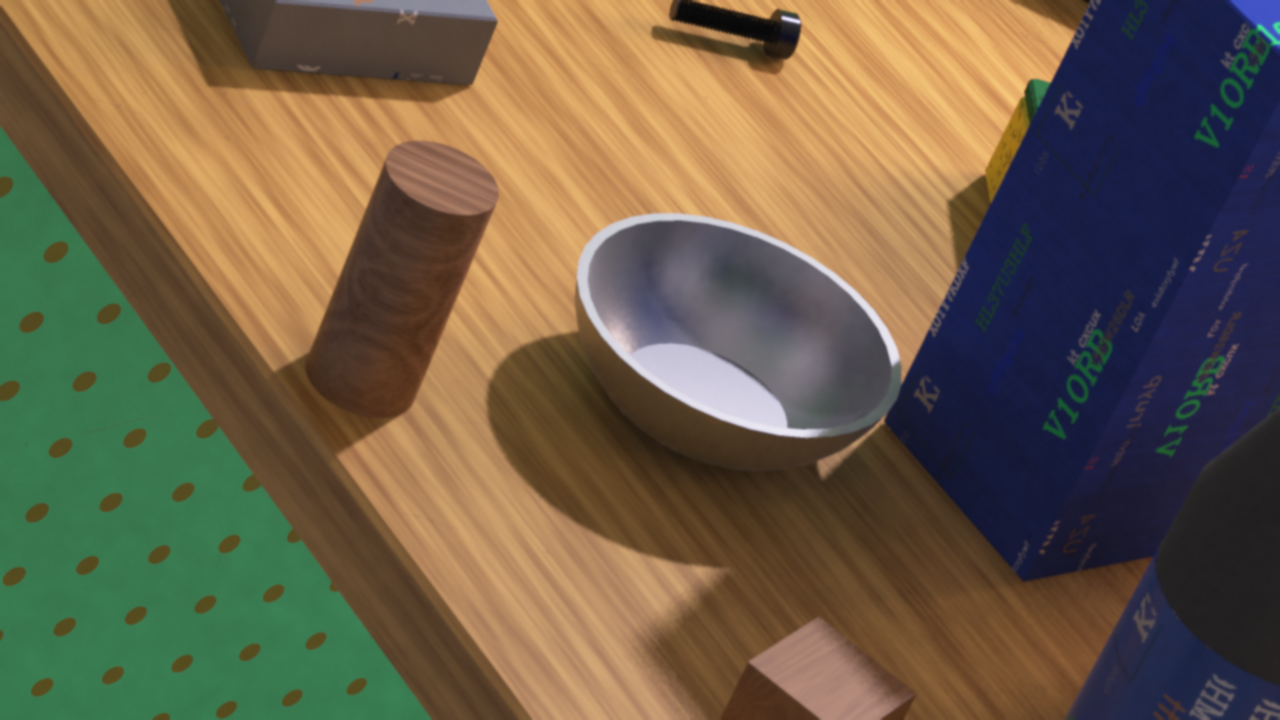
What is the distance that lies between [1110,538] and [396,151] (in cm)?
23.5

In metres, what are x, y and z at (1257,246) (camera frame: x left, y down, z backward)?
(-0.163, -0.030, -1.188)

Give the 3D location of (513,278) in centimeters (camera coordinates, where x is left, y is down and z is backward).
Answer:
(3.6, -2.3, -126.8)

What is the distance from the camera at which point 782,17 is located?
140.6cm

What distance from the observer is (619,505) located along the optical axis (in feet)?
3.94

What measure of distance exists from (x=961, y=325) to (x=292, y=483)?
0.20 m

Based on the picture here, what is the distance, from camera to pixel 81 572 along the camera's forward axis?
207.0 cm

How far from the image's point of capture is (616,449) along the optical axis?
4.006 ft

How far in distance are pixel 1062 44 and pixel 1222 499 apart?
473mm

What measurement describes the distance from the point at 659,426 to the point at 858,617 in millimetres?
74

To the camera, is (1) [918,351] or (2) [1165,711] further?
(1) [918,351]

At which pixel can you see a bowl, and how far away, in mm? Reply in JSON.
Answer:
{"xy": [731, 342], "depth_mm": 1269}

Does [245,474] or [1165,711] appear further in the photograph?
[245,474]

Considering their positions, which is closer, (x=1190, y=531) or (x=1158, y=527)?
(x=1190, y=531)

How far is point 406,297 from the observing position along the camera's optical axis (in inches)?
46.05

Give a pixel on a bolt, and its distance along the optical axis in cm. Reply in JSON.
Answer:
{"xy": [744, 25], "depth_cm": 140.6}

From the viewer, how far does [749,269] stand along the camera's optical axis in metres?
1.27

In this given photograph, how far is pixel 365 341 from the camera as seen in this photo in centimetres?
117.9

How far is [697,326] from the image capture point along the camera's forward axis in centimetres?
126.8
